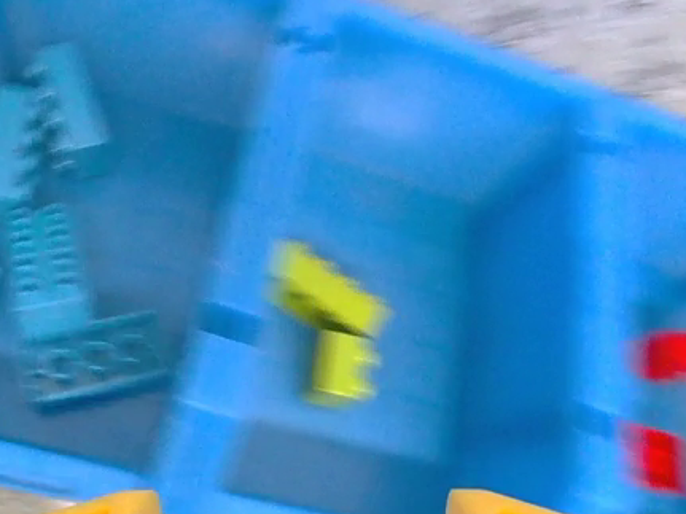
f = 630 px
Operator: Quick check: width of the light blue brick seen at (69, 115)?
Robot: About 3.1 centimetres
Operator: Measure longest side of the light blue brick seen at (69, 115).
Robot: About 6.9 centimetres
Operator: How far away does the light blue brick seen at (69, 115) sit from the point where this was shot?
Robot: About 31.8 centimetres
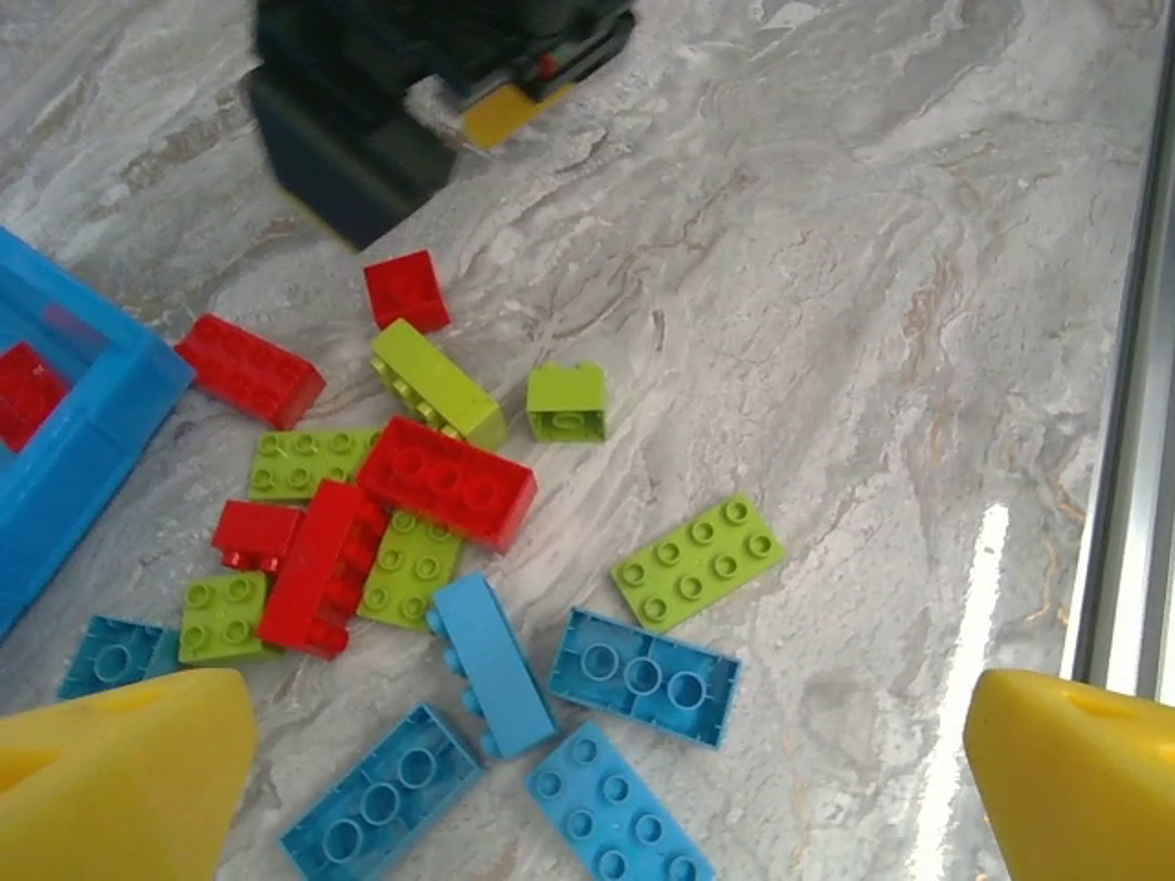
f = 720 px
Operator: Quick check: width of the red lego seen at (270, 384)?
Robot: About 3.2 centimetres
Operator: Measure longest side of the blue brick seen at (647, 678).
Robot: About 6.3 centimetres
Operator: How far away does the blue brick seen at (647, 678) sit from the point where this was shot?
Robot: About 25.7 centimetres
